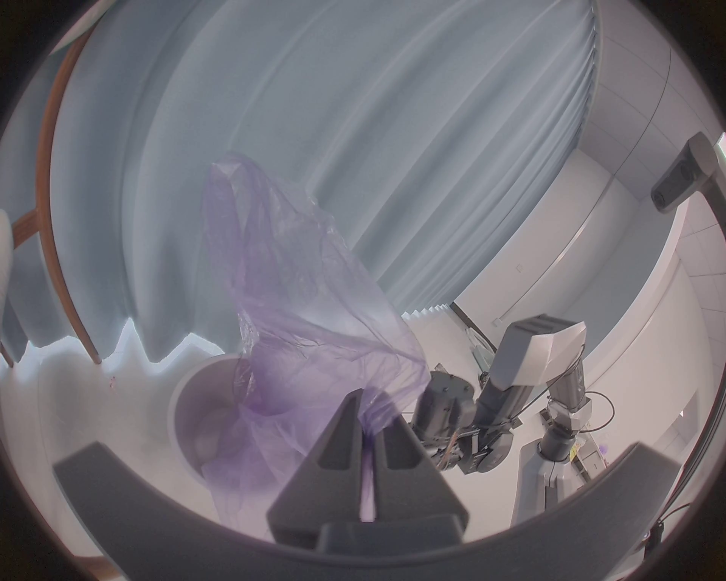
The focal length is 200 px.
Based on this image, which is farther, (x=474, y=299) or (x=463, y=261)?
(x=474, y=299)

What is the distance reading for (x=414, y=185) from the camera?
48.2 centimetres

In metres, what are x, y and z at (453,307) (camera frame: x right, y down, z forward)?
(1.141, 0.204, 2.375)

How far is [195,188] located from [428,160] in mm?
516

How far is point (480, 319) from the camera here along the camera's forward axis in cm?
218.4

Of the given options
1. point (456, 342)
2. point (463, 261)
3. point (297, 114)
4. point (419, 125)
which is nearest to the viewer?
point (297, 114)

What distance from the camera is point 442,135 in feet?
1.338

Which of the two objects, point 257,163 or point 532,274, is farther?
point 532,274

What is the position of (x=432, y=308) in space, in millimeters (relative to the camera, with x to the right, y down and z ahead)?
(672, 164, 1863)

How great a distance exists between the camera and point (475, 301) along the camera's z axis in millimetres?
2201

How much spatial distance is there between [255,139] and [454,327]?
6.975ft

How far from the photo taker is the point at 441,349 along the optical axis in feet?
4.436

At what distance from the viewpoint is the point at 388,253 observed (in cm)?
58.5

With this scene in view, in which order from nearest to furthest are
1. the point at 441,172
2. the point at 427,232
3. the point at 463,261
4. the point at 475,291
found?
the point at 441,172
the point at 427,232
the point at 463,261
the point at 475,291

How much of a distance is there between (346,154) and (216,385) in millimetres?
500

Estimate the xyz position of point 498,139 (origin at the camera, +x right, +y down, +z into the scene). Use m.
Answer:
(0.469, -0.528, 0.488)

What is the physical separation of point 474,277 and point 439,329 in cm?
87.2

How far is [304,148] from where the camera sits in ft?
0.764

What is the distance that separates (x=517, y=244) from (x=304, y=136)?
8.187 ft

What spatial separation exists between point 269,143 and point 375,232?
0.372 metres

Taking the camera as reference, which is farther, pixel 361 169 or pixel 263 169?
pixel 361 169

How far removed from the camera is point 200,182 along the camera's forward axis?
0.210 metres

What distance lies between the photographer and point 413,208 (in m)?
0.517
